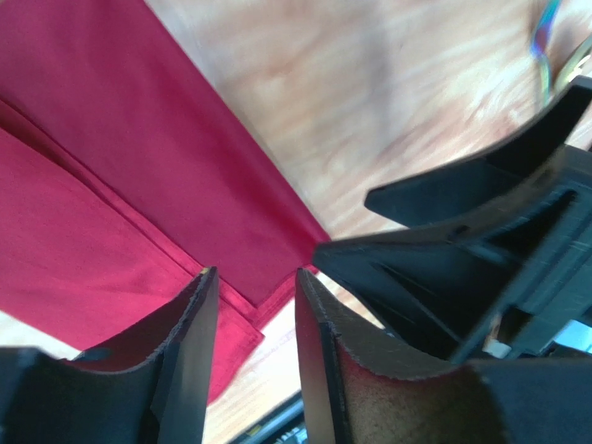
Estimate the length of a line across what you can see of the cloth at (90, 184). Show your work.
Real size ~ 16.7 cm
Opposite edges: (19, 318), (170, 37)
Apparent size = sqrt((170 - 19)**2 + (318 - 37)**2) = 319 px
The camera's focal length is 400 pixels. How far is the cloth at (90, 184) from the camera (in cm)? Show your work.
Depth = focal length * real size / apparent size = 400 * 16.7 / 319 = 20.9 cm
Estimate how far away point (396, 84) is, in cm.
27.0
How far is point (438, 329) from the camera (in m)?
0.17
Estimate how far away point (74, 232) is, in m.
0.21
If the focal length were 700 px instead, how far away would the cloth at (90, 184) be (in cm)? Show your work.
Depth = focal length * real size / apparent size = 700 * 16.7 / 319 = 36.6 cm
